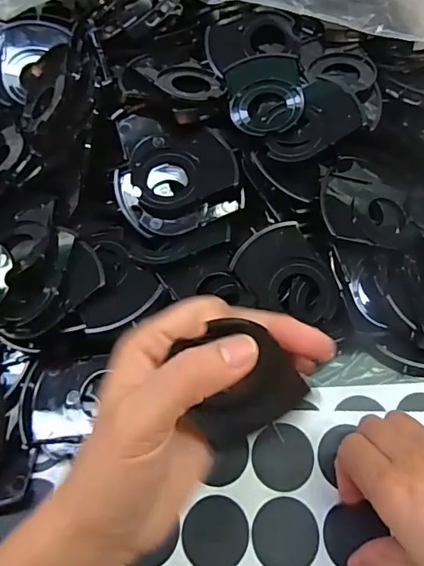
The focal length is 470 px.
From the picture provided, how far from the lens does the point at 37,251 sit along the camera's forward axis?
340 mm

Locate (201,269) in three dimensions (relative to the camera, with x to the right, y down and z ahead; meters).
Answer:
(-0.006, -0.013, 0.340)

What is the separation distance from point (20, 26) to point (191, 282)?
27.5 centimetres

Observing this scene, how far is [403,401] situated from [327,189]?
6.11 inches

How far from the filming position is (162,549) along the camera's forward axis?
0.302 m

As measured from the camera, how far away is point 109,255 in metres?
0.345

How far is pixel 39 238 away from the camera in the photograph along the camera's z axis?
0.344 metres

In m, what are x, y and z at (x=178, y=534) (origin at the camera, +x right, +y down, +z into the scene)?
(-0.018, 0.147, 0.306)

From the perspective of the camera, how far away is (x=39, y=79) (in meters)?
0.402

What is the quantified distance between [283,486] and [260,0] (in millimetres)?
373

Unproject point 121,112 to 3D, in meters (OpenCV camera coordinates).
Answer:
(-0.067, -0.132, 0.351)

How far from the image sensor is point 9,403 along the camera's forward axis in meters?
0.338

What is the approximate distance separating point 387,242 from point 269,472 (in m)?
0.175

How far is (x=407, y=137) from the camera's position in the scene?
352 mm

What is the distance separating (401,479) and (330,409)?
0.087m

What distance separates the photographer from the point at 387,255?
33.2 centimetres

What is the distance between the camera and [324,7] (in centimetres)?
33.7
